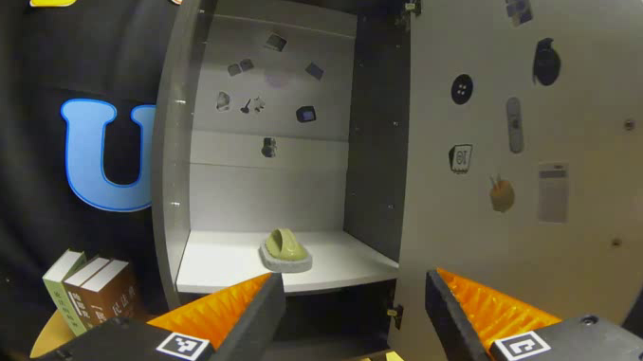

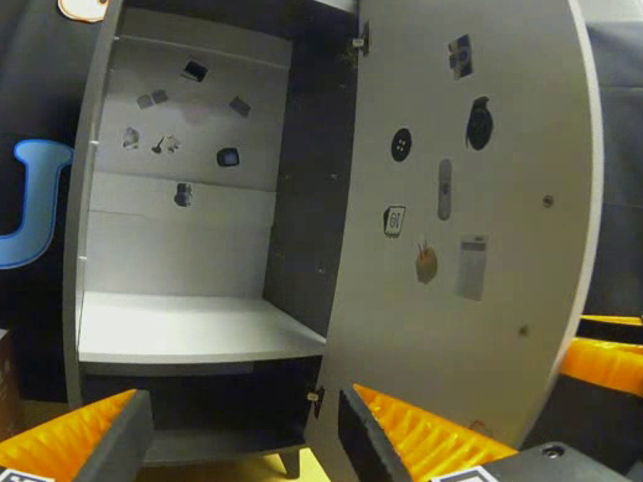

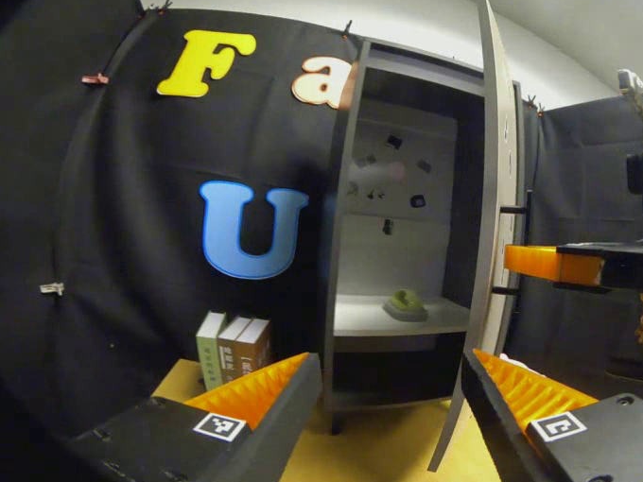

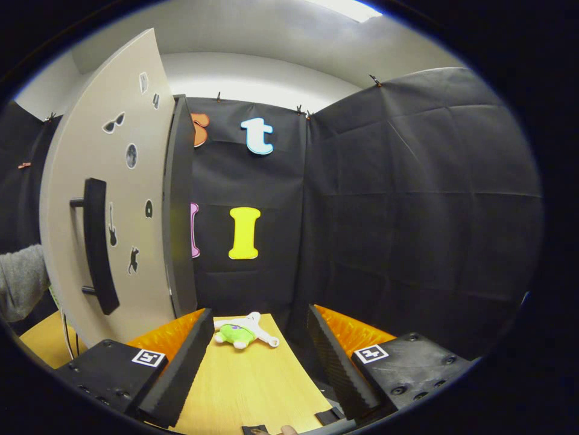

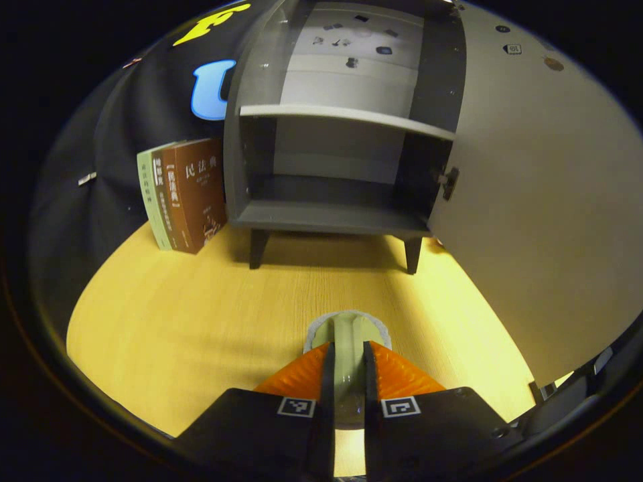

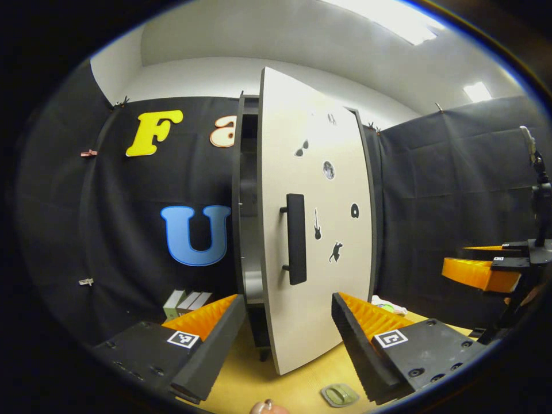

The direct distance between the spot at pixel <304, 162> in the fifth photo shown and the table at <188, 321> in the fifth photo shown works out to 49.6 cm.
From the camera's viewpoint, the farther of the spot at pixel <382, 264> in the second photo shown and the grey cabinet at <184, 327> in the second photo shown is the grey cabinet at <184, 327> in the second photo shown.
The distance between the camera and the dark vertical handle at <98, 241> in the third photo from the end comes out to 10.4 cm.
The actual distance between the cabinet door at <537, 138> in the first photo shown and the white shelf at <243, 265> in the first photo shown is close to 45.0 cm.
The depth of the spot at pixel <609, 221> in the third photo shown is 85.5 cm.
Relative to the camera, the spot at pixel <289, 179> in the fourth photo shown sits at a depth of 105.5 cm.
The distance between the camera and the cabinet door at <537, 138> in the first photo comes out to 22.8 cm.
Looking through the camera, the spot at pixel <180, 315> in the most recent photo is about 39.7 cm away.
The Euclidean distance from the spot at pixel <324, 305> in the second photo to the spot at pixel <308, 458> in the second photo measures 37.0 cm.
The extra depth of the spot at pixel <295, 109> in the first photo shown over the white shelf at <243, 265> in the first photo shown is 21.0 cm.
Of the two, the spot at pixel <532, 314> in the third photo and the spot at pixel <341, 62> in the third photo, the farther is the spot at pixel <532, 314> in the third photo.
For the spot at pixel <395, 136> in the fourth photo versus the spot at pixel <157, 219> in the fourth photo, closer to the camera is the spot at pixel <157, 219> in the fourth photo.
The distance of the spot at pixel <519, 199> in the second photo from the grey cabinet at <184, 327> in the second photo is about 48.1 cm.
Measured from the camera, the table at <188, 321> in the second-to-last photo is 28.1 cm away.
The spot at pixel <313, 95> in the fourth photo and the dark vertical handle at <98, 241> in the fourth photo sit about 154.3 cm from each other.
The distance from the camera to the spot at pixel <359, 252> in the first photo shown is 57.2 cm.
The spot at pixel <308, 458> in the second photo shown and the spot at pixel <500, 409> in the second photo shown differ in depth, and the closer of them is the spot at pixel <500, 409> in the second photo shown.
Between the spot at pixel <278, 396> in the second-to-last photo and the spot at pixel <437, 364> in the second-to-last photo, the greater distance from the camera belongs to the spot at pixel <437, 364> in the second-to-last photo.
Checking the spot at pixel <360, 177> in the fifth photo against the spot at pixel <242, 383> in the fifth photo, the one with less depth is the spot at pixel <242, 383> in the fifth photo.
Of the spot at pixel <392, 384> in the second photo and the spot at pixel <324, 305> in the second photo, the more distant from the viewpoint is the spot at pixel <324, 305> in the second photo.
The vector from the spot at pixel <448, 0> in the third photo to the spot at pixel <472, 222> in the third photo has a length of 153.8 cm.
